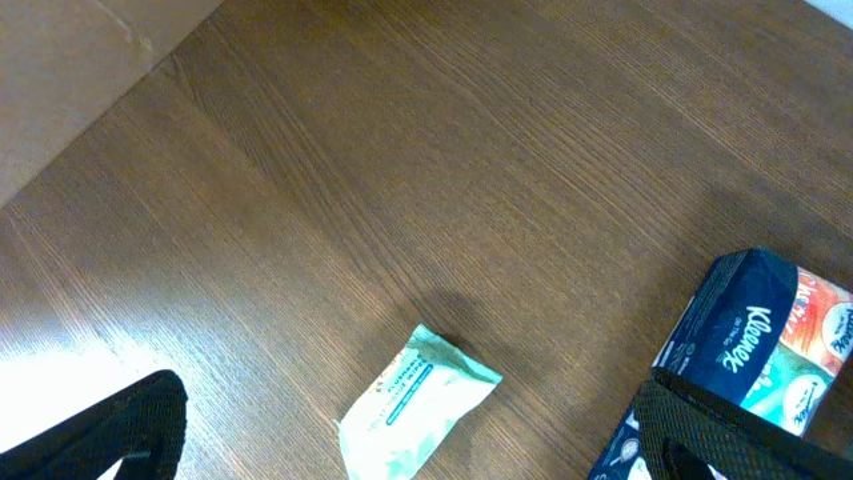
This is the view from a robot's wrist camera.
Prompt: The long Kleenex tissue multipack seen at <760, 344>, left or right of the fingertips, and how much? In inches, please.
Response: 7.9 in to the right.

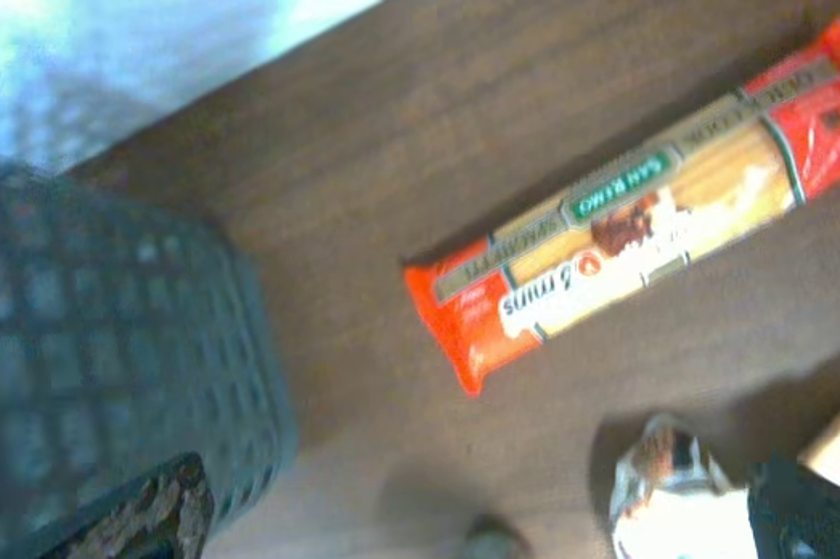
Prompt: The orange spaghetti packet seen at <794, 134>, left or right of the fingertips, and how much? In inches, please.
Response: 7.1 in to the right.

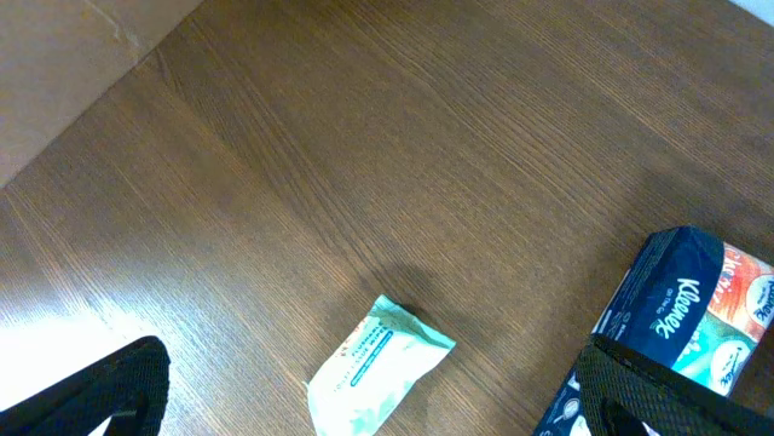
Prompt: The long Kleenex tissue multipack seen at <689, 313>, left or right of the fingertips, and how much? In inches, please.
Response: 7.9 in to the right.

